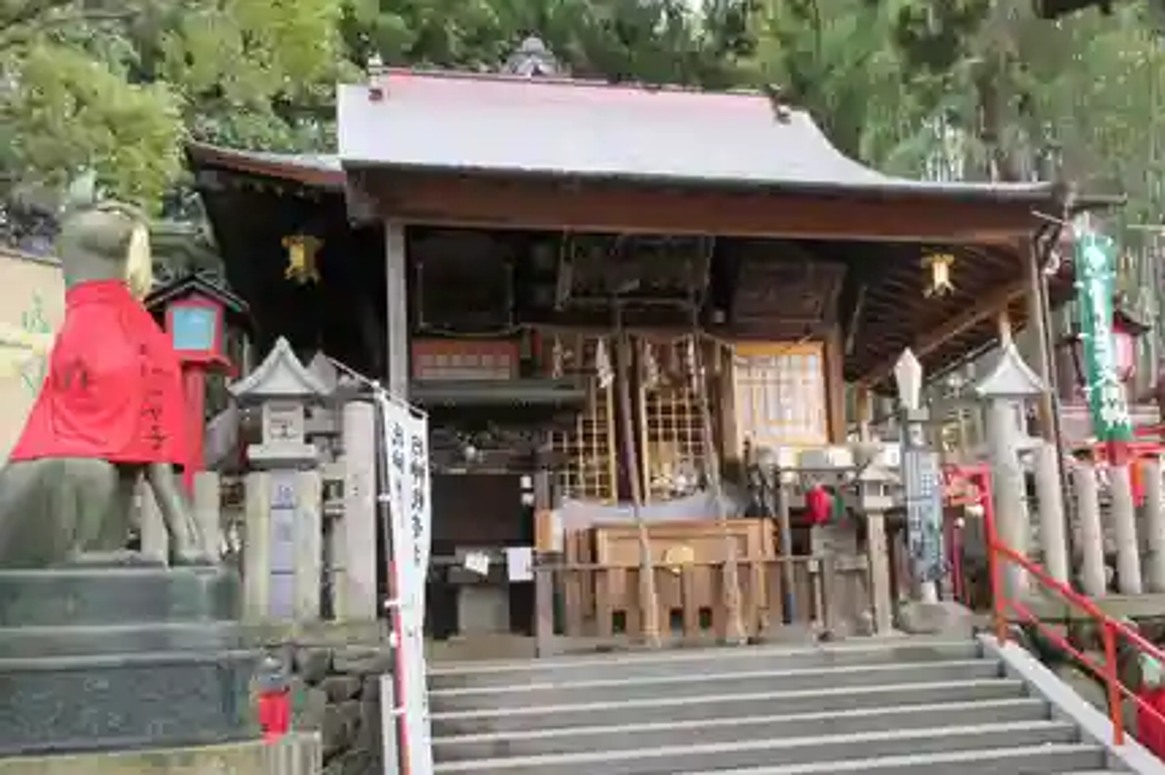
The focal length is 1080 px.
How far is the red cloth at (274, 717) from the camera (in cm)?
652.0
